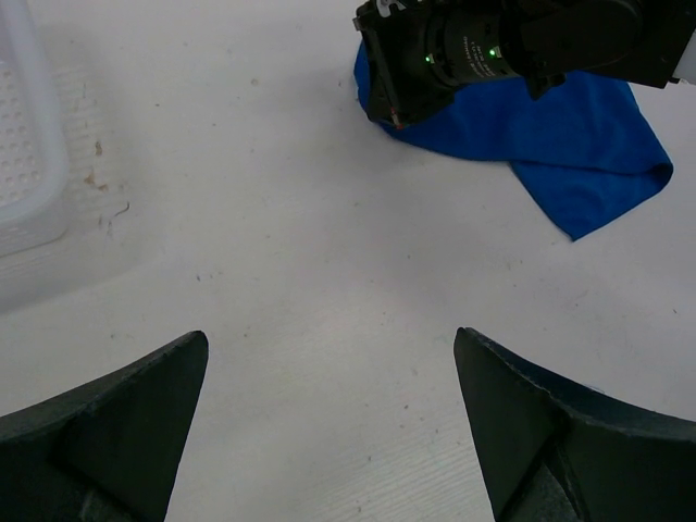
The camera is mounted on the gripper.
- the blue towel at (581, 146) lateral offset from jaws (millimeters): right by 265
- fingers to the blue towel forward along the gripper's axis (millimeters): 331
